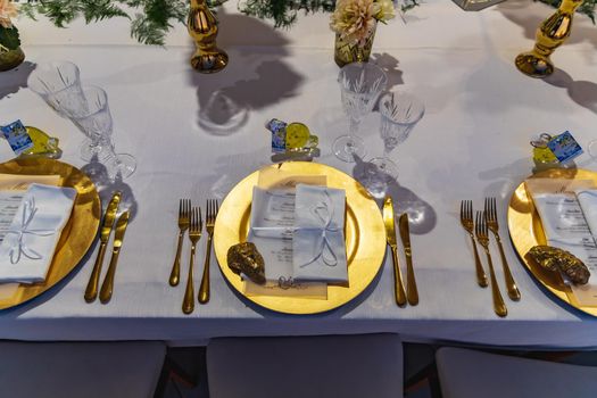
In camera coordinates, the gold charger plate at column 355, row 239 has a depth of 111.2 cm.
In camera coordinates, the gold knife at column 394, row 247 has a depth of 111.8 cm.
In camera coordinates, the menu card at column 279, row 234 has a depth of 110.2 cm.
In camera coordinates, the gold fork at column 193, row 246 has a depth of 112.0 cm.
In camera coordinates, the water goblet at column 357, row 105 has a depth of 119.4 cm.
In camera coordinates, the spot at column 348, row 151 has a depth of 127.6 cm.
